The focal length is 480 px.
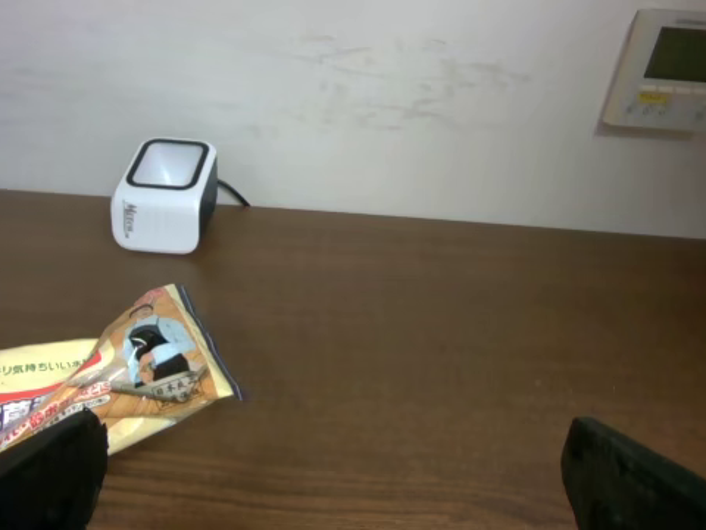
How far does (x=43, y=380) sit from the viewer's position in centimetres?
28.1

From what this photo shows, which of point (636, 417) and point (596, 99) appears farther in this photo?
point (596, 99)

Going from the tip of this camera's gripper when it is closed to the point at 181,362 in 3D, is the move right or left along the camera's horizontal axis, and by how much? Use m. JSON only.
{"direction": "left", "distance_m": 0.097}

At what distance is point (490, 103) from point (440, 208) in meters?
0.143

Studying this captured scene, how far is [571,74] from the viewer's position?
567 millimetres

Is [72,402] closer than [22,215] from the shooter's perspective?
Yes

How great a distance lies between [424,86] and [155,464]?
482 mm

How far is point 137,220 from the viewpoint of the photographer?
47.3 cm

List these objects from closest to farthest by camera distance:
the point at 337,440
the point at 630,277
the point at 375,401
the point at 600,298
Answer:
the point at 337,440 < the point at 375,401 < the point at 600,298 < the point at 630,277

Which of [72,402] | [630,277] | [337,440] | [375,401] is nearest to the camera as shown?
[72,402]

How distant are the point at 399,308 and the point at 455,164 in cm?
25.3

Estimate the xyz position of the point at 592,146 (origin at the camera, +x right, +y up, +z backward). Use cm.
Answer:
(30.1, 15.0, -61.2)

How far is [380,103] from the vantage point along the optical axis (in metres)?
0.573

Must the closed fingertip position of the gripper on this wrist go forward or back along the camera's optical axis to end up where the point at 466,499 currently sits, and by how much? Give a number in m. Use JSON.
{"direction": "forward", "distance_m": 0.183}

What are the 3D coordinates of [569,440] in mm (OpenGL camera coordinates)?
(42, -34, -95)

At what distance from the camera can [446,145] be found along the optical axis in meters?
0.601

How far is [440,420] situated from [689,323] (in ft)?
1.018

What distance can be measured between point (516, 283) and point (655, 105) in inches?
11.65

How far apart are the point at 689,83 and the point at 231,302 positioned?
23.03 inches

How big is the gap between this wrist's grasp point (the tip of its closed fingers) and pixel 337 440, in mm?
225

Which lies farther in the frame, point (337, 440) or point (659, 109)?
point (659, 109)

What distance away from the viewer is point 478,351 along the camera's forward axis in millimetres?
403

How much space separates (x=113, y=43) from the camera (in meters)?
0.526

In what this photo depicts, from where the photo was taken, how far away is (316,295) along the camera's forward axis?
45.4 cm

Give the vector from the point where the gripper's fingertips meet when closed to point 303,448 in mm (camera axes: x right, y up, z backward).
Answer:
(-27, -80, -203)

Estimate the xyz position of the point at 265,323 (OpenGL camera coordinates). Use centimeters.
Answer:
(-7.5, -5.0, -40.8)

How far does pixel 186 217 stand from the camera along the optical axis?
0.473 metres
